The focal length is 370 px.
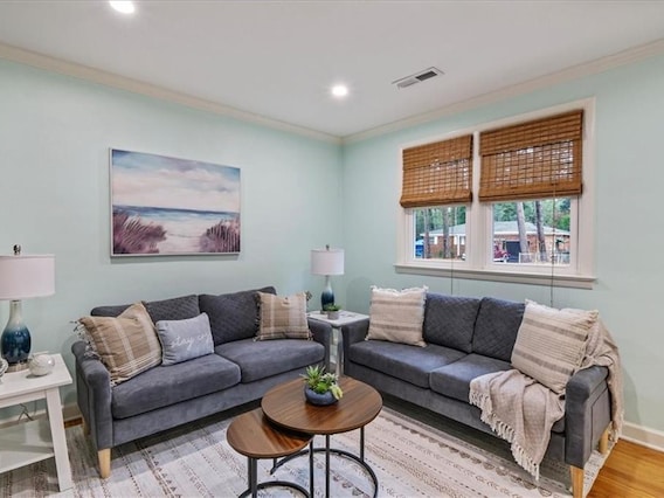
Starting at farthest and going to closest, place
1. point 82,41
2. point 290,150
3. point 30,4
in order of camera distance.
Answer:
point 290,150
point 82,41
point 30,4

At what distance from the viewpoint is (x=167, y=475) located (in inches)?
84.5

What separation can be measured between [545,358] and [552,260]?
3.36 ft

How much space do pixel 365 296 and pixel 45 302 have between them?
9.85 ft

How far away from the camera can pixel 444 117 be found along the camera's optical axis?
3.60 metres

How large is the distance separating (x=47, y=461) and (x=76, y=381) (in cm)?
48

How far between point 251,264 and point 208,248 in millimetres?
516

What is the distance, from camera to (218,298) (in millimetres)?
3225

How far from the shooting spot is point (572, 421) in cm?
197

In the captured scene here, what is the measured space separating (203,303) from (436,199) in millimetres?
2381

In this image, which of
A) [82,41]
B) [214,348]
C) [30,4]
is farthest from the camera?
[214,348]

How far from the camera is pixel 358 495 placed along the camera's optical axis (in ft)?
6.53

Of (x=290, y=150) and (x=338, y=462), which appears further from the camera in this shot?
(x=290, y=150)

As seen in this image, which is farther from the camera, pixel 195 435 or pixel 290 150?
pixel 290 150

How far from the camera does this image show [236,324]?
3214mm

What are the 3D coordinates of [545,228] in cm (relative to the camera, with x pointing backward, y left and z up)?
(-303, -173, 17)

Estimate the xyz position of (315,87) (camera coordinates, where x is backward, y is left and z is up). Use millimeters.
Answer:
(-3092, 144, 1350)

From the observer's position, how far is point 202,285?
11.4 ft

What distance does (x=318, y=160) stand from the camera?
14.5 ft

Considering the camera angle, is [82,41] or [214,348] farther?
[214,348]

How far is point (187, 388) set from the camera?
238 cm

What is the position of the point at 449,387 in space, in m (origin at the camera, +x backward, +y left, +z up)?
(-2.46, -0.77, -0.91)

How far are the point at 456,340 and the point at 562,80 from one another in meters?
2.16
